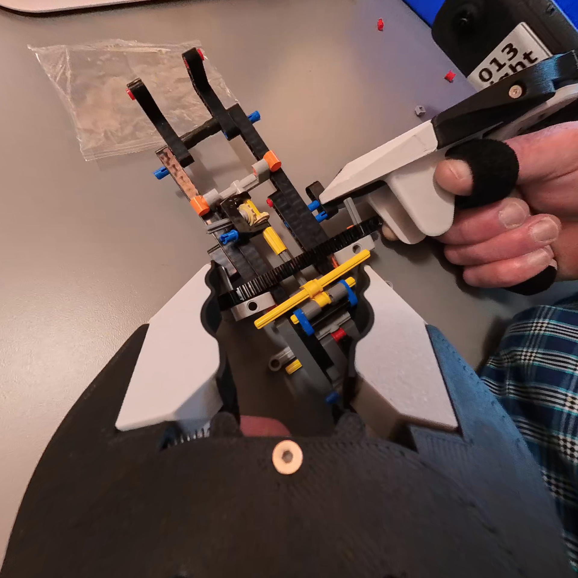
The spot at (399, 45) from the spot at (197, 197), distance? In centimetres, please. Answer in a sentence.
A straight line from the spot at (399, 45) to the spot at (197, 197) would be 30.8 centimetres long.
The spot at (326, 241) from the spot at (317, 352), distance? In centimetres, please. Answer in a sentence.
A straight line from the spot at (326, 241) to the spot at (317, 352) would be 6.0 centimetres long.
The spot at (404, 135) from the spot at (222, 144), distance? In centimetres, please. Answer in a sentence.
A straight line from the spot at (404, 135) to the spot at (222, 144) would be 12.3 centimetres long.
Is the spot at (399, 45) farther from the camera than the spot at (326, 241), or is it the other way around? Answer in a sentence.
In this photo, of the spot at (399, 45) and the spot at (326, 241), the more distant one is the spot at (399, 45).
Determine whether the spot at (222, 144) is positioned farther from the camera than the spot at (197, 197).
yes
